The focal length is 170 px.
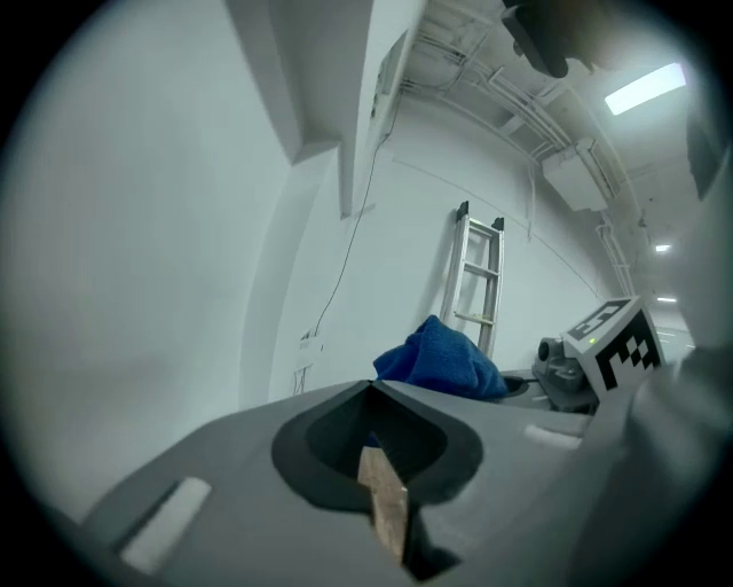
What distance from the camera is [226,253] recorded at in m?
0.323

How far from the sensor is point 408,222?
48.81 inches

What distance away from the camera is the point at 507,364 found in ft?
4.545

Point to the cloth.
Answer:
(441, 357)

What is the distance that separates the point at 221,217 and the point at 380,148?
1383 mm

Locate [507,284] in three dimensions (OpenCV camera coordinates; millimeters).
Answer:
(1294, -83, 1350)

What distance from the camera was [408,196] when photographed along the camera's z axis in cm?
122.8

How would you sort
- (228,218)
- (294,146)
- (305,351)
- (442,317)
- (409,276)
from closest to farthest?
(228,218) → (294,146) → (305,351) → (442,317) → (409,276)

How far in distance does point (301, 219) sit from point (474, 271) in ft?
3.853

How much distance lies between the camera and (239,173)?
27.0 cm

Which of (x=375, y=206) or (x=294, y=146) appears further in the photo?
(x=375, y=206)

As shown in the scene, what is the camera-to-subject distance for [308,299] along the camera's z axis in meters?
0.805

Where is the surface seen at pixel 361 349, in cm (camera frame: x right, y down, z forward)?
(-5.0, 40.9, 124.4)

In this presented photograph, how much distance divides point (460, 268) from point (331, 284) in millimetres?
882

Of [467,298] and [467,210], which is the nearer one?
[467,210]

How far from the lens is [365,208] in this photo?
1160 mm

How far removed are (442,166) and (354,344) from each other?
1658 millimetres

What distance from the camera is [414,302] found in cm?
127.4
